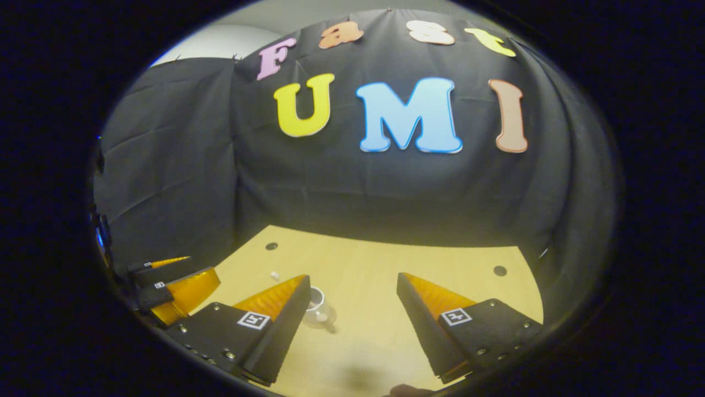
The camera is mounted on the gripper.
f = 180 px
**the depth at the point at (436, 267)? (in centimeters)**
50.0

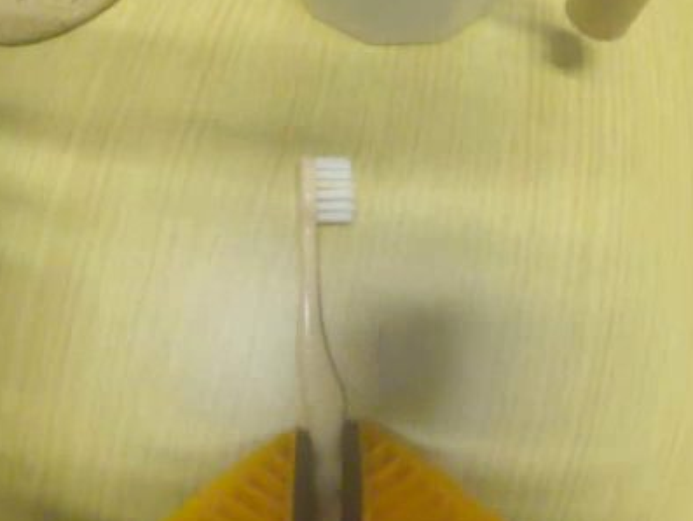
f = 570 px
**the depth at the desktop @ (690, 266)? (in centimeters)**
16.0

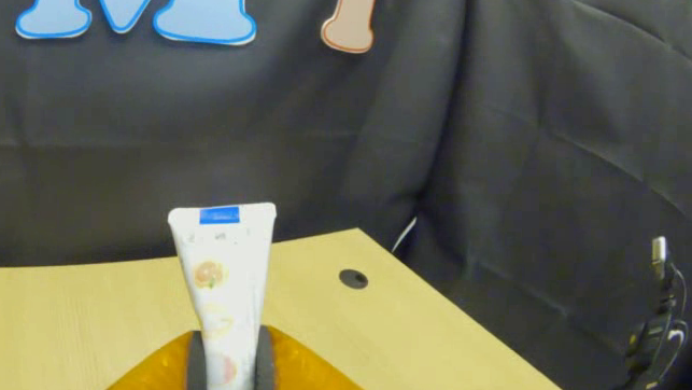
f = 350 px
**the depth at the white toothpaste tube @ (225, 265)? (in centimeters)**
11.4

